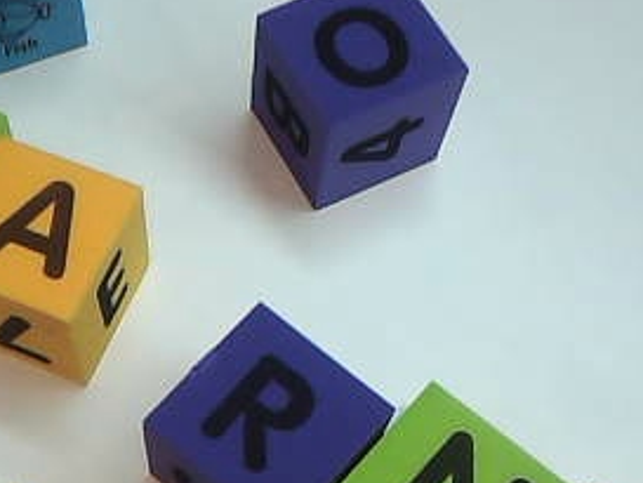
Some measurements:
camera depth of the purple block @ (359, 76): 35.2 centimetres.
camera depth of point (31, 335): 32.0 centimetres.
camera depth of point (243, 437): 27.6 centimetres.
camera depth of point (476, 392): 35.9 centimetres.
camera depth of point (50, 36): 39.9 centimetres.
